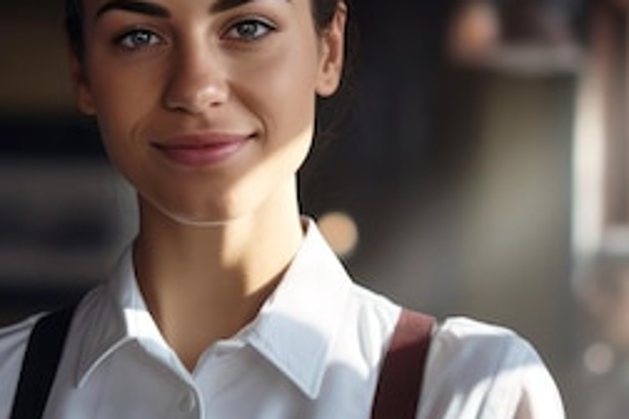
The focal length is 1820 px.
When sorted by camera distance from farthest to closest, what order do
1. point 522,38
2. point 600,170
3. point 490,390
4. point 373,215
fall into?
1. point 373,215
2. point 600,170
3. point 522,38
4. point 490,390

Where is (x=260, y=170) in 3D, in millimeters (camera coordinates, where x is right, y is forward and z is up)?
(-45, 1535, 32)

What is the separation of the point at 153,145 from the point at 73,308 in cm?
25

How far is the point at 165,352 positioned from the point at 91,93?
235 mm

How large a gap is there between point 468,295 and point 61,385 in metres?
4.97

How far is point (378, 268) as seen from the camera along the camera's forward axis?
25.1 feet

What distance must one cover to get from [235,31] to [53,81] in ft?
23.5

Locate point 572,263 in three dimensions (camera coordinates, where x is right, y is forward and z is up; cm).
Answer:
(89, 639, -19)

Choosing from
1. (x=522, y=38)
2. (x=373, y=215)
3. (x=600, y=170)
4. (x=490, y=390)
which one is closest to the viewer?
(x=490, y=390)

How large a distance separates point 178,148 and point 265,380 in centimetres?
22

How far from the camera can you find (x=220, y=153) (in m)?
1.51

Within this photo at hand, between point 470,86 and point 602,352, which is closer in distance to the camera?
point 602,352

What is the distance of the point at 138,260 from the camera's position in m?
1.66

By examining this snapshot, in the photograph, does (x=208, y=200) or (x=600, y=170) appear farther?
(x=600, y=170)

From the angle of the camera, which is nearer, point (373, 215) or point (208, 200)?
point (208, 200)

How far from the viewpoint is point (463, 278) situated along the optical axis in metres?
6.61

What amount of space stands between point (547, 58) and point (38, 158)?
387cm

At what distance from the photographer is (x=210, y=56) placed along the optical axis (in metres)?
1.50

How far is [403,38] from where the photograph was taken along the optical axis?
8.00 m

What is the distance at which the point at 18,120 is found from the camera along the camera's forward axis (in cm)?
843

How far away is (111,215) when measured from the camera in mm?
8325

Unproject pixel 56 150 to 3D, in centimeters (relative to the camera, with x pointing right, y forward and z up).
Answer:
(-120, 841, 27)

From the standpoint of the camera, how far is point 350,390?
1541 mm
